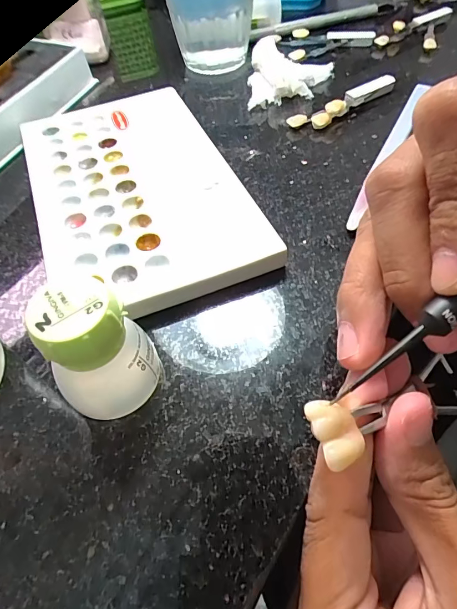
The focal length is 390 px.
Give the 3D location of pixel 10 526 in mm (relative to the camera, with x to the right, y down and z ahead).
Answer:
(-64, 65, 113)

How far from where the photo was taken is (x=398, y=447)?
10.8 cm

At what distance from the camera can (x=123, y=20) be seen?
0.384m

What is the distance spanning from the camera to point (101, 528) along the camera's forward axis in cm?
11.1

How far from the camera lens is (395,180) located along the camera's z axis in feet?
0.343

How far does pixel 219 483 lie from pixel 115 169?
0.156m

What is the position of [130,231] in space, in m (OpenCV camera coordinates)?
(-0.043, -0.032, 0.169)

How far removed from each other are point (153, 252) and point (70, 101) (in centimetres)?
16.5

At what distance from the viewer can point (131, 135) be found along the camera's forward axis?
0.211m

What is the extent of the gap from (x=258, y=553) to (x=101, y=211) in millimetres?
149

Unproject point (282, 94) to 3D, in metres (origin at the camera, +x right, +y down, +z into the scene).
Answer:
(0.033, -0.131, 0.241)

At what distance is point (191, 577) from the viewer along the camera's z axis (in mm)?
103

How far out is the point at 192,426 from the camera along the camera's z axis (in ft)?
0.418

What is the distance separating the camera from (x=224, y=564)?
10.5 centimetres

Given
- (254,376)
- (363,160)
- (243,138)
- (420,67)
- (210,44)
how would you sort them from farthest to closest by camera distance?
(210,44), (420,67), (243,138), (363,160), (254,376)

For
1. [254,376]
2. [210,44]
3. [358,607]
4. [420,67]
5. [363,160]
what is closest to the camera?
[358,607]

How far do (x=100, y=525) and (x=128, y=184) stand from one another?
0.146 m

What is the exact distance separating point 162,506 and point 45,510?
0.035 meters

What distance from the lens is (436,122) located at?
9.0 centimetres

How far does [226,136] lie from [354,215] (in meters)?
0.096

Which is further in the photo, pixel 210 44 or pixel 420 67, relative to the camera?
pixel 210 44

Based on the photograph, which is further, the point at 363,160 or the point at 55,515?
the point at 363,160

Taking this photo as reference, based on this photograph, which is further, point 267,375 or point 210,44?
point 210,44
